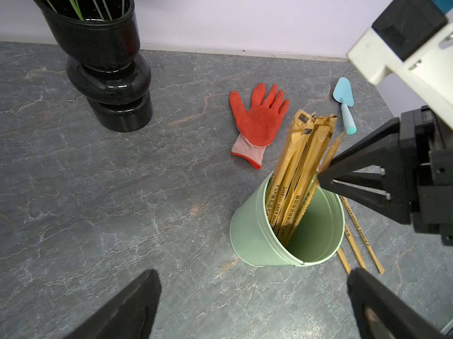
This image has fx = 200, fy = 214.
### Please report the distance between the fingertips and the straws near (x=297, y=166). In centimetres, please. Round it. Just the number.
13

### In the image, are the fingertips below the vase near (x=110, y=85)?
yes

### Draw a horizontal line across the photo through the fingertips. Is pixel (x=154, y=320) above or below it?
below

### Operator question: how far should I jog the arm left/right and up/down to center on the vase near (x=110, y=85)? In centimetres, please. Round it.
left: 19, up: 6

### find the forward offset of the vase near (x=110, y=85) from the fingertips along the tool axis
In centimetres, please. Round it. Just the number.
23

